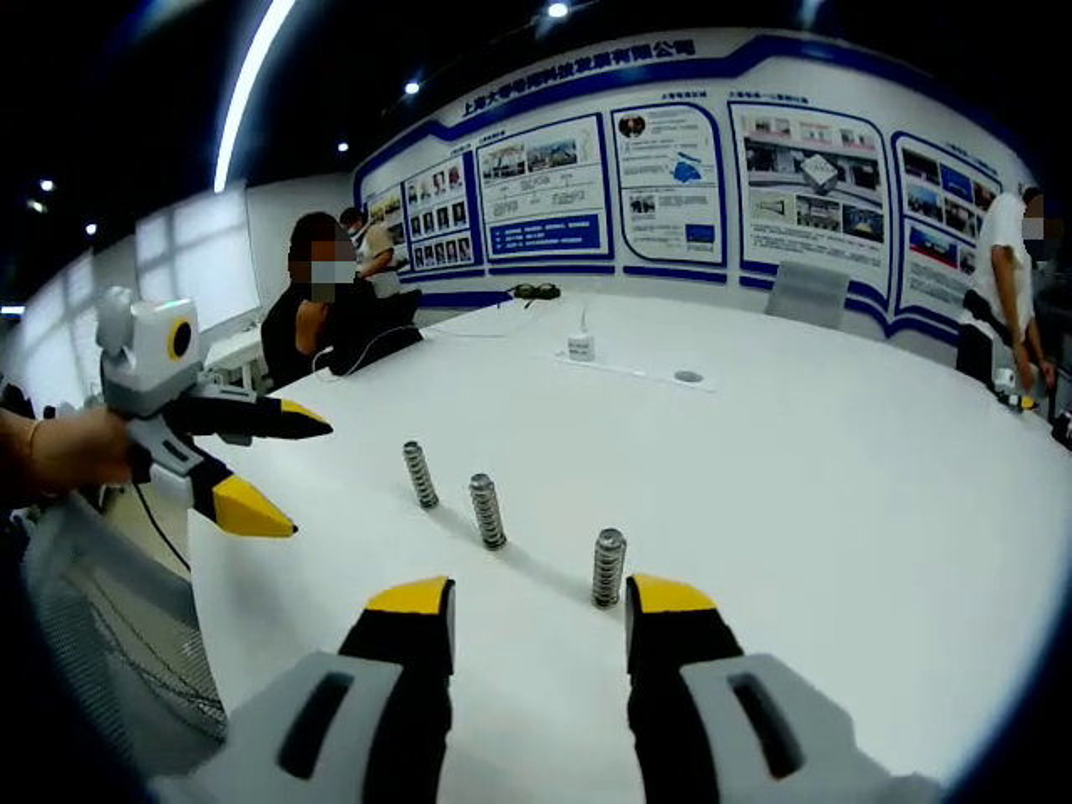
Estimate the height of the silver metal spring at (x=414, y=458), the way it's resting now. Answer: ~5.5 cm
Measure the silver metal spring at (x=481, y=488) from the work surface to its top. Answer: ~5.6 cm
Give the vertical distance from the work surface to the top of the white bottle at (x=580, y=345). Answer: ~4.1 cm
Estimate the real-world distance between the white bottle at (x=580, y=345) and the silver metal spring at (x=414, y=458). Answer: ~34.3 cm
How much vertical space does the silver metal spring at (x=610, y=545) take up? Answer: ~5.8 cm
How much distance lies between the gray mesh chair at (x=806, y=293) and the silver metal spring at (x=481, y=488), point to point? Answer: ~173.1 cm
